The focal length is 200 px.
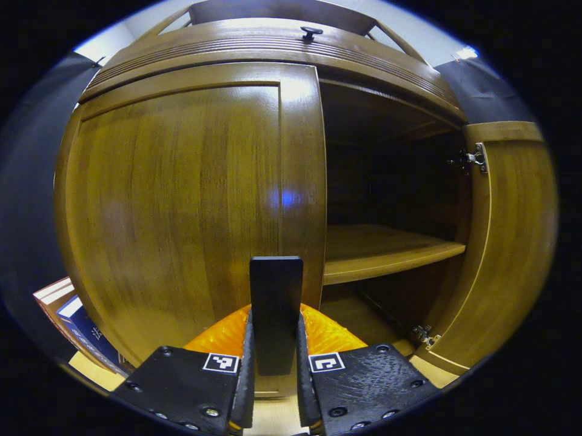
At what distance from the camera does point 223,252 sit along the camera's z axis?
135mm

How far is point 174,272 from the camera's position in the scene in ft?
0.423

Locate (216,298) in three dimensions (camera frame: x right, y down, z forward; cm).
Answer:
(-6.0, 7.5, 13.9)

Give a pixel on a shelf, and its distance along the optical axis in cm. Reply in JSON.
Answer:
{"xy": [377, 249], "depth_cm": 24.6}

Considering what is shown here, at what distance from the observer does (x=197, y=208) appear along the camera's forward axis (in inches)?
4.99

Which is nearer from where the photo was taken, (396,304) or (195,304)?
(195,304)

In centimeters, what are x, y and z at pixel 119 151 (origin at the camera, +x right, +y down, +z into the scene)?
(-14.1, -6.5, 10.4)

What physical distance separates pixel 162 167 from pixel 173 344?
0.665 feet

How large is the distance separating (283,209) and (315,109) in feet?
0.304

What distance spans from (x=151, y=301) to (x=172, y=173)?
129 mm

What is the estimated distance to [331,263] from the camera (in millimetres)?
194

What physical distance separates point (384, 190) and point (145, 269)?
0.512 meters

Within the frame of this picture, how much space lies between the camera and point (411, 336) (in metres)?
0.296

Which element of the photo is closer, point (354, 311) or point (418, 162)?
point (418, 162)

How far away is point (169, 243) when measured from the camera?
0.125 metres

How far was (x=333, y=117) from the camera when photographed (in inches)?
10.08

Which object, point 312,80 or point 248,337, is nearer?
point 248,337

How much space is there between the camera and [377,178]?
48.2cm
